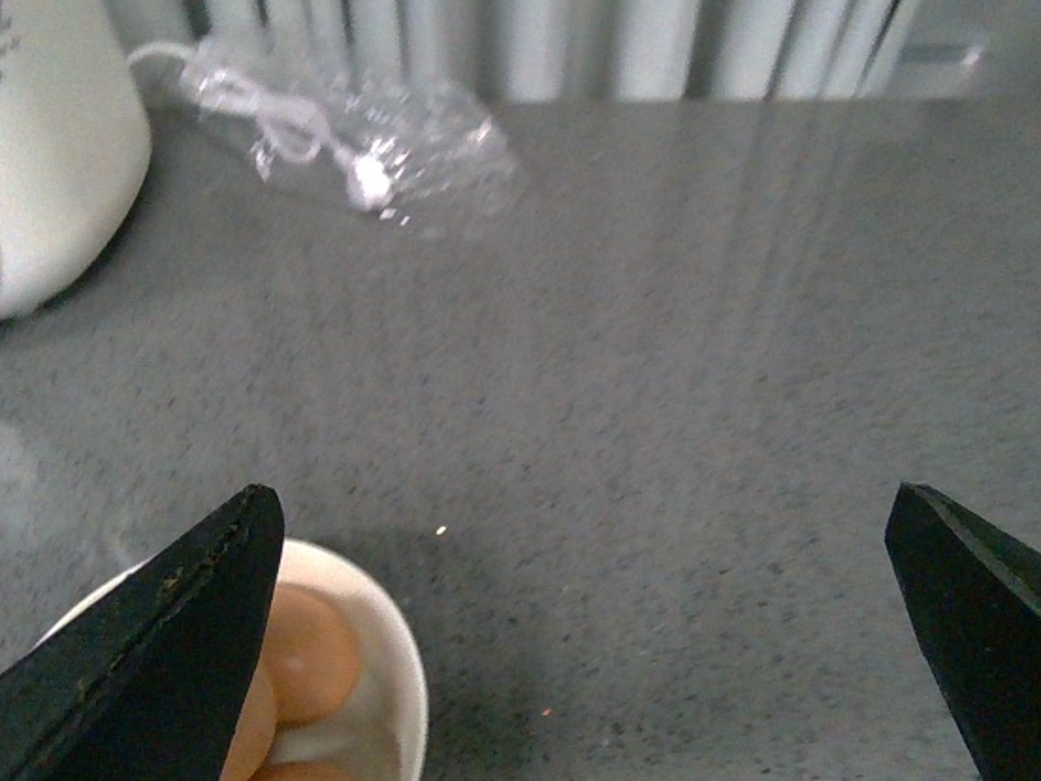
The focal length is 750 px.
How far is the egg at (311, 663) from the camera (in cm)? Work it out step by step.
Actual size ≈ 3.6 cm
Edges: (311, 593), (311, 721)
Size in the image = 721 − 593 = 128 px
Distance = focal length × actual size / size in the image = 750 × 3.6 / 128 = 21.1 cm
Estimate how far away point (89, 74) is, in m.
0.365
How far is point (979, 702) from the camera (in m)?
0.083
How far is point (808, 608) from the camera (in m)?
0.279
